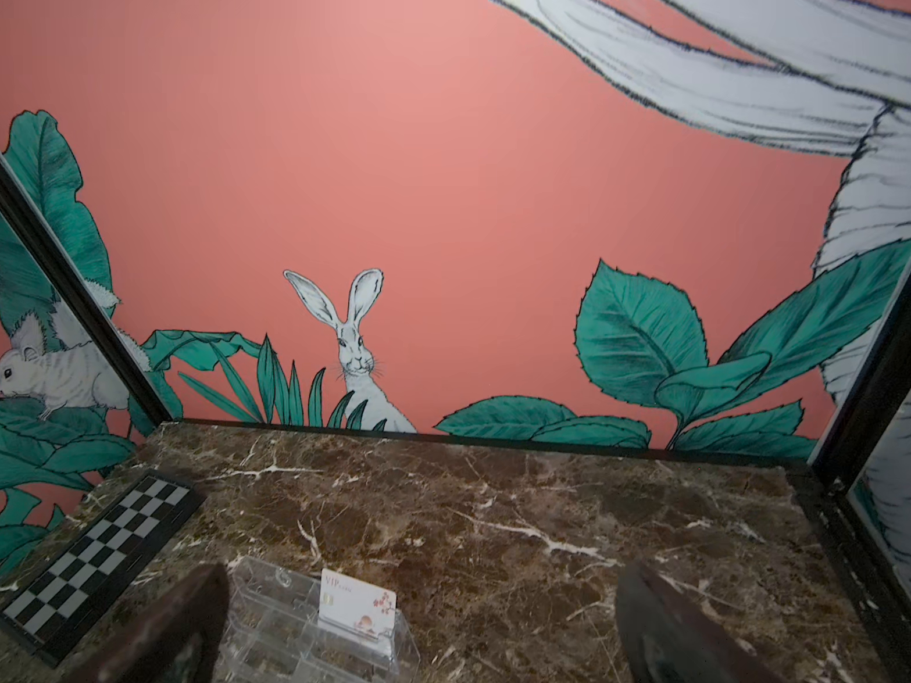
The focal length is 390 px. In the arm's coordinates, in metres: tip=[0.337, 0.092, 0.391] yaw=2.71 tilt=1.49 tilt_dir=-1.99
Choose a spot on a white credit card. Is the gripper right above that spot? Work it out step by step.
White credit card: at (354, 604)
Going straight down, the gripper lands: below the picture
Error right in the picture ~ -0.112 m
Error up in the picture ~ 0.160 m
Picture right, in the arm's axes = (cos(yaw), sin(yaw)) = (cos(2.71), sin(2.71)) = (-0.908, 0.418)
Picture up, in the arm's axes = (-sin(yaw), cos(yaw)) = (-0.418, -0.908)
Move = error right * picture right + error up * picture up = -0.112 * (-0.908, 0.418) + 0.160 * (-0.418, -0.908) = (0.035, -0.192) m
Target = tip + move = (0.337, 0.092) + (0.035, -0.192) = (0.372, -0.100) m
Length of the move = sqrt(0.035**2 + (-0.192)**2) = 0.195 m
Lined up (within 0.02 m)? 0.195 >= 0.02, so no
